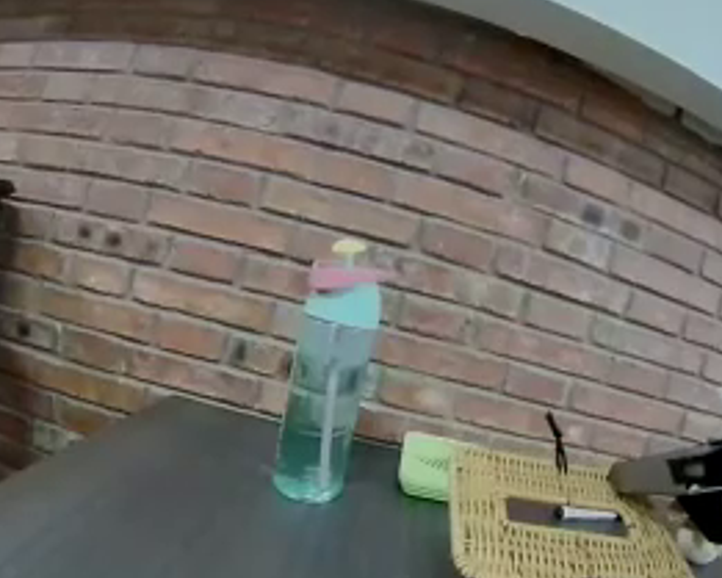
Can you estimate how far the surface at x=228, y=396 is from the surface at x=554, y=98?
0.702 meters

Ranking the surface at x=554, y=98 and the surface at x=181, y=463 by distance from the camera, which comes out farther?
The surface at x=554, y=98

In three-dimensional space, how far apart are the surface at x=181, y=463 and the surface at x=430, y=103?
0.594 meters

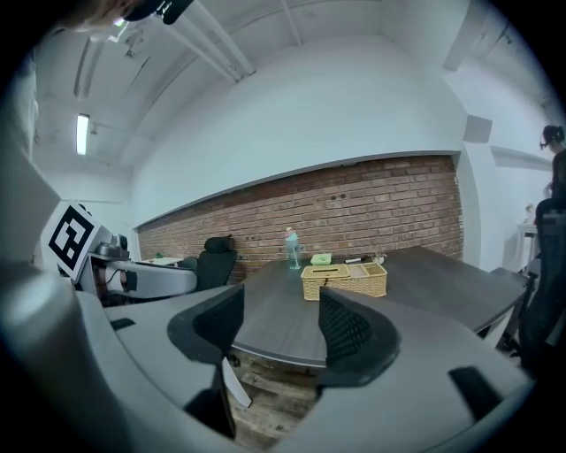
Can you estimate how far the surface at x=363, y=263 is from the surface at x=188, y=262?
1.842 meters

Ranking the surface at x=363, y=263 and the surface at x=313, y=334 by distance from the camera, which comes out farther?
The surface at x=363, y=263

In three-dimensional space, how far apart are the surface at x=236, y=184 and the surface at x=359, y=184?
0.984 meters

